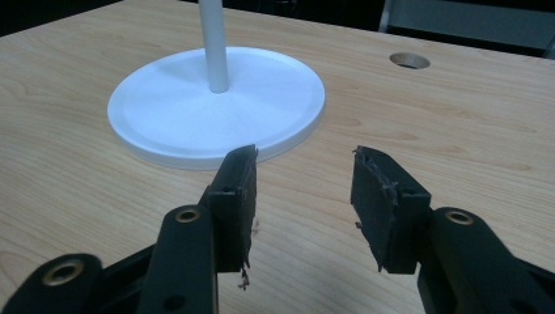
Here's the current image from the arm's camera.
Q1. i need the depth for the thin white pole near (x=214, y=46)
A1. 25.2cm

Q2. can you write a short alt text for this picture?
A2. a black two-fingered gripper over a light wood-grain table, with a round white base and pole in front of it.

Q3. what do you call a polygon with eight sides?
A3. a polygon with eight sides is called an octagon.

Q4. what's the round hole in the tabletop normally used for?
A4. it's normally for passing cables through the desk.

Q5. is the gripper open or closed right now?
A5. it's open, with a clear gap between the two fingers.

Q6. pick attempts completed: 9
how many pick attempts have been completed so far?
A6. 9 pick attempts have been completed.

